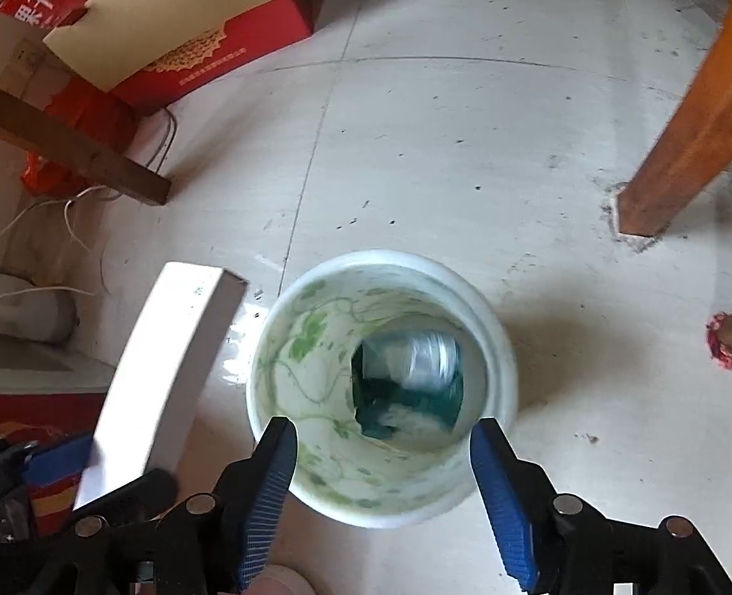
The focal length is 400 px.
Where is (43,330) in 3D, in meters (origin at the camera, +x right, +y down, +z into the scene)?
(-0.581, 0.044, 0.535)

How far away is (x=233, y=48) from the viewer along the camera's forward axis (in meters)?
0.534

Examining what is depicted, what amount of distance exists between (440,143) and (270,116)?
25.9 cm

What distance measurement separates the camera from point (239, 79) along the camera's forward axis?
0.574 meters

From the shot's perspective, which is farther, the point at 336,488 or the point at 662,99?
the point at 662,99

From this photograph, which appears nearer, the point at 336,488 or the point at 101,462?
the point at 101,462

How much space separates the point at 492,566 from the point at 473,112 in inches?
20.99

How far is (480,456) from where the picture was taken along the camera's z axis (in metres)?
0.101

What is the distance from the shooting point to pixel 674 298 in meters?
0.336

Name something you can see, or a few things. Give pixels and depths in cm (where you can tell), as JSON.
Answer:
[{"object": "bin", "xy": [276, 381], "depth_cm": 28.9}, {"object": "teal-and-clear wrapper", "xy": [409, 385]}, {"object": "box", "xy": [159, 374], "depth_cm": 14.8}]

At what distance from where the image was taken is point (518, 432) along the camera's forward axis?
1.195 feet

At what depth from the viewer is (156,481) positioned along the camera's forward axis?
4.89 inches

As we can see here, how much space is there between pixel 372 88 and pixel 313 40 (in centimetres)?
17.4

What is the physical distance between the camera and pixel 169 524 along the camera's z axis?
65mm

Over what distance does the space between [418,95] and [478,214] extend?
0.190 meters

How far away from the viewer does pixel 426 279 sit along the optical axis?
0.259 meters

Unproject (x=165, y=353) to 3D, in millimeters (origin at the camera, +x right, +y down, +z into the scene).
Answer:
(-85, 22, 151)

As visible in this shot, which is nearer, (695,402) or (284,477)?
(284,477)
